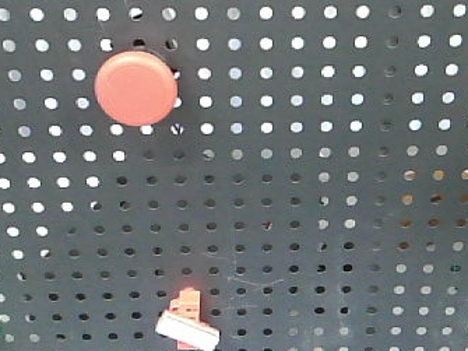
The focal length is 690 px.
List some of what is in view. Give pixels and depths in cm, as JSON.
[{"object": "black perforated pegboard", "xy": [337, 132], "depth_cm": 36.6}, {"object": "small red push button", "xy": [134, 88], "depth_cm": 32.6}]
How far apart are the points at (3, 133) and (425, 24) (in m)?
0.23
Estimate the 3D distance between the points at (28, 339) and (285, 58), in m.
0.24
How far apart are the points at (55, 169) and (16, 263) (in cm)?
7.1
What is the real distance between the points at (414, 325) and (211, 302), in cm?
12.6
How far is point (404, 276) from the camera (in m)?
0.41
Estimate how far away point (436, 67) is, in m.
0.35
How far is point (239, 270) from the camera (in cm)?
40.6
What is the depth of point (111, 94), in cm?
32.6
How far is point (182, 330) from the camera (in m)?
0.40
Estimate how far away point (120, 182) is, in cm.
37.5
